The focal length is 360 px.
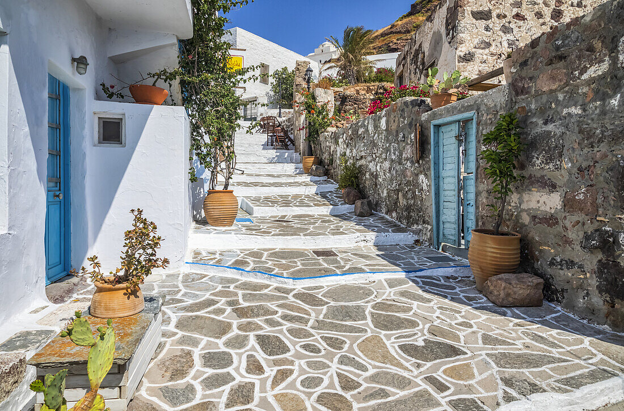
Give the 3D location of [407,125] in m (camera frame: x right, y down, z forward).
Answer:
(1.79, -1.52, 6.82)

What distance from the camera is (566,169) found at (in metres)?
3.64

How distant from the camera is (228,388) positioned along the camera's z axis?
97.5 inches

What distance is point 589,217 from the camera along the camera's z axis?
3406 mm

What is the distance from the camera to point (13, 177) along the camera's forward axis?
9.65 ft

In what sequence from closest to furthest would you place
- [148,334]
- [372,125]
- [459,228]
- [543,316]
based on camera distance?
1. [148,334]
2. [543,316]
3. [459,228]
4. [372,125]

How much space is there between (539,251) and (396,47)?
35.0 m

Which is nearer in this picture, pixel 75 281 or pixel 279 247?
pixel 75 281

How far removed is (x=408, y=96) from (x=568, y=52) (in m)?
4.50

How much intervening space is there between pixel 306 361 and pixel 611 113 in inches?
133

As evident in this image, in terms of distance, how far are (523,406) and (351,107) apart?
13.2 metres

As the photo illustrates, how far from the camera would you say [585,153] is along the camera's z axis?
344cm

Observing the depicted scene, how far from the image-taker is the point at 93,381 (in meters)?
1.69

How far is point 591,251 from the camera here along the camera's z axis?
11.1ft

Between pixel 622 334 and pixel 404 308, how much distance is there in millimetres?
1874

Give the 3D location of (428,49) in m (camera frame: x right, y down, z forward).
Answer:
(3.05, -4.10, 9.52)

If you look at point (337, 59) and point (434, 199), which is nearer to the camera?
point (434, 199)

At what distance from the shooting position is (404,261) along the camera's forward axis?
5469 millimetres

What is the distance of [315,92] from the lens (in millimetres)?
12969

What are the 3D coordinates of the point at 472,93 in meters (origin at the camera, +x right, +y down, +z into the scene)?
(3.44, -2.41, 7.77)

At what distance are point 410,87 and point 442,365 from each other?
6.66m

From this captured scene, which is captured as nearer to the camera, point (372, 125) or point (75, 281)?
point (75, 281)

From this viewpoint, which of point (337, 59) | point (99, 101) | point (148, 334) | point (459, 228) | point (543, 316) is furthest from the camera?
point (337, 59)
